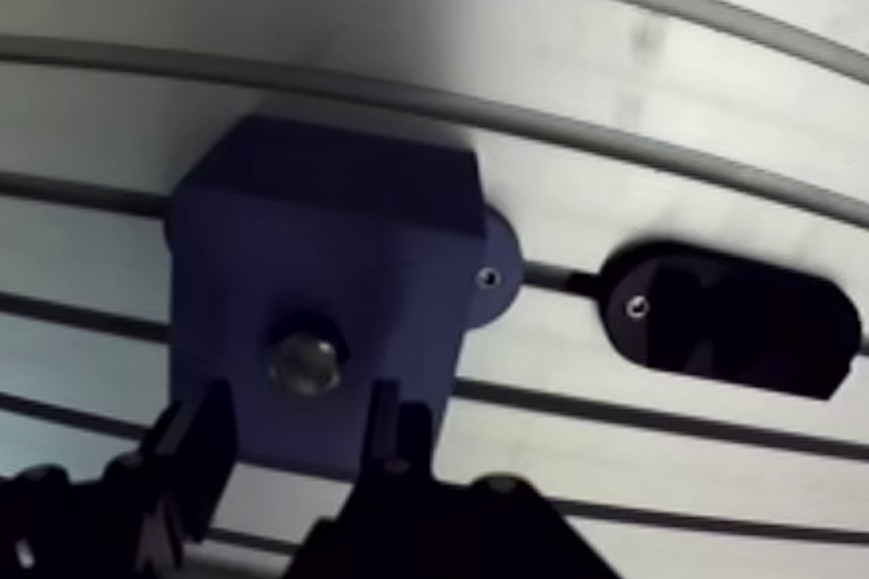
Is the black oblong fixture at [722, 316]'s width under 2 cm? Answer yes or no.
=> no
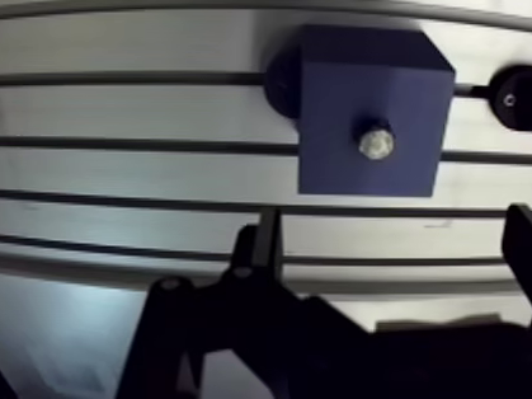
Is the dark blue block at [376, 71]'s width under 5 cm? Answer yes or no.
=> no
